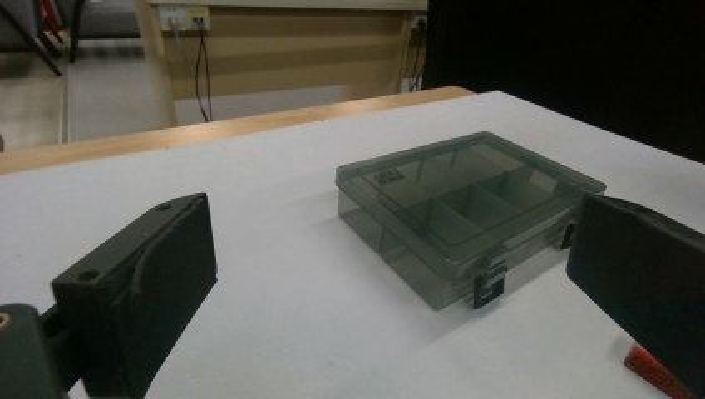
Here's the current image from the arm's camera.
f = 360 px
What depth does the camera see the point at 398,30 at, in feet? Approximately 6.0 feet.
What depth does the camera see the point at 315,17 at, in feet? Approximately 5.2 feet.
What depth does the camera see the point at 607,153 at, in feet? Approximately 1.6 feet.
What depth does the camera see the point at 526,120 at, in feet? Approximately 1.9 feet.
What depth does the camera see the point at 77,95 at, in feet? Approximately 7.6 feet.
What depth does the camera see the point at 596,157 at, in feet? Approximately 1.6 feet.
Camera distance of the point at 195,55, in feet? Around 4.7 feet.
